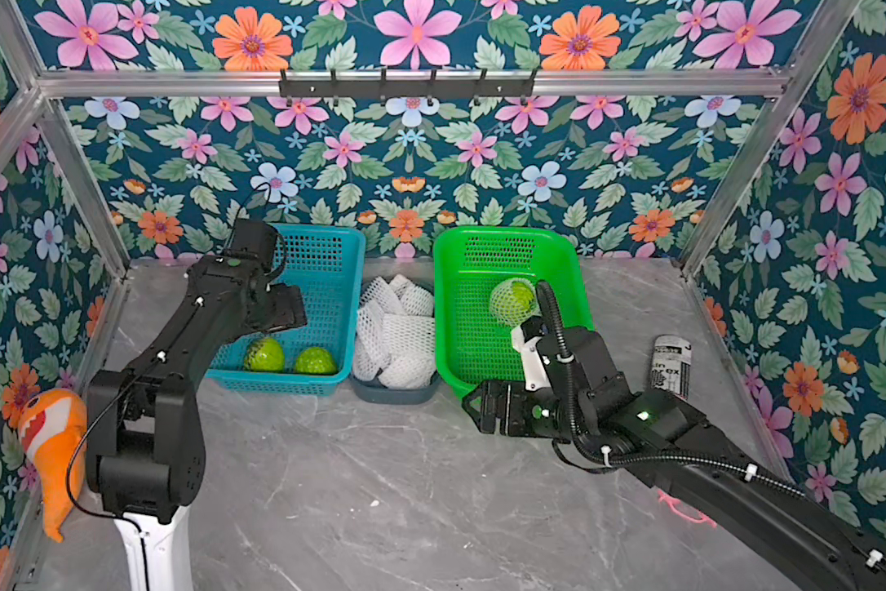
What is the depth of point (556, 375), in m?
0.614
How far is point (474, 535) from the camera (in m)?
0.878
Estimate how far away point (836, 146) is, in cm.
88.1
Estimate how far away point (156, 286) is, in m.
1.211
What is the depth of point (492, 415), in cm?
71.4
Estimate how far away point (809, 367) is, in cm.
94.7
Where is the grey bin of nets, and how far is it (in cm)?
(366, 392), 101.1 cm
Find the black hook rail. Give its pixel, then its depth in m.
(383, 86), 0.935 m
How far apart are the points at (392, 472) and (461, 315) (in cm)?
33.8
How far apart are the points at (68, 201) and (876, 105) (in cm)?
127.1
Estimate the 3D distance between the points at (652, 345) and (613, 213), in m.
0.275
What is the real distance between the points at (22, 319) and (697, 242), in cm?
125.2
